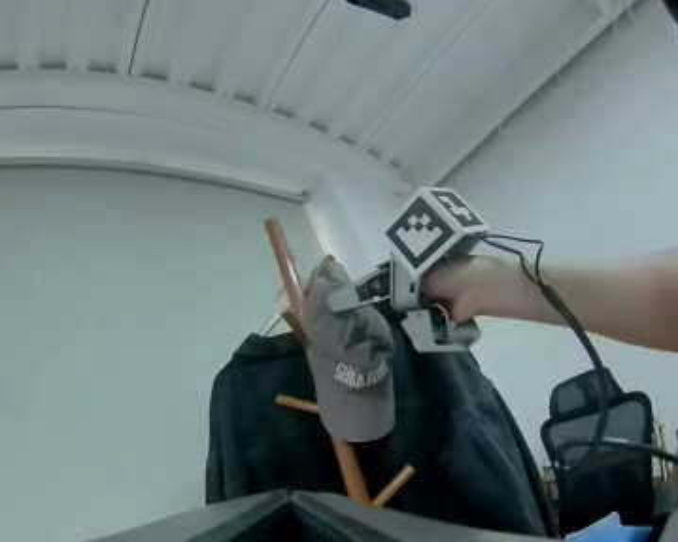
The point at (233, 252) lies at roughly 1194 mm from the camera.
The distance from the camera to the point at (361, 405) is 388 mm.
From the viewpoint of this photo, the point at (378, 291) is 329 mm away.
The Euclidean distance from the point at (361, 405) to the point at (391, 276) measures 208 mm.
Of the pair the point at (19, 316) and the point at (322, 220), the one farther out is the point at (322, 220).
The distance from the camera to the point at (144, 486) is 477 mm.
Seen from the camera, the point at (391, 276) lies at a depth of 300 mm.
